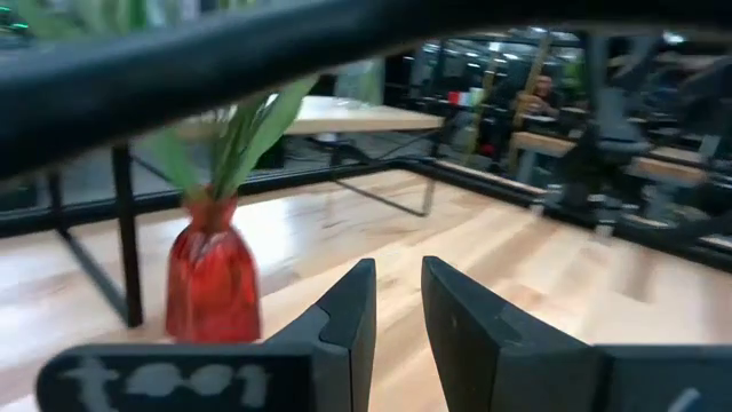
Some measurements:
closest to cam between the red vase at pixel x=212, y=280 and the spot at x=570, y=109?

red vase at pixel x=212, y=280

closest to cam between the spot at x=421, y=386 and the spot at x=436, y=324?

spot at x=436, y=324

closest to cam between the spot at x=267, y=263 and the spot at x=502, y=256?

spot at x=267, y=263

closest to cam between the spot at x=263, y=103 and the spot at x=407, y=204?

spot at x=263, y=103

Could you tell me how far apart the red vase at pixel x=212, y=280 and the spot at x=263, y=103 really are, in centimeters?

11.6

